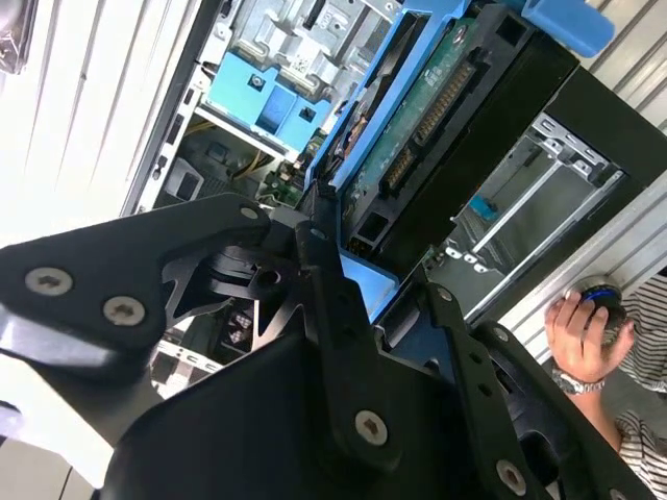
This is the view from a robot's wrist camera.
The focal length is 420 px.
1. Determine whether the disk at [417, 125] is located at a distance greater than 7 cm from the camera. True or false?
True
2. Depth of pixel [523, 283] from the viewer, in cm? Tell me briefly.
Along the camera's viewing axis, pixel [523, 283] is 38.5 cm out.
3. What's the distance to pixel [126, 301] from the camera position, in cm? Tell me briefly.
Pixel [126, 301] appears at a camera distance of 6.9 cm.
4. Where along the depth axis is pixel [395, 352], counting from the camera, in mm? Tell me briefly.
Pixel [395, 352] lies at roughly 123 mm from the camera.
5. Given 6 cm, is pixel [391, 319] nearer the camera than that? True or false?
False
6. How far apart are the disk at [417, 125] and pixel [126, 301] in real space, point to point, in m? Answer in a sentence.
In the real scene, the disk at [417, 125] and pixel [126, 301] are separated by 0.089 m, point to point.
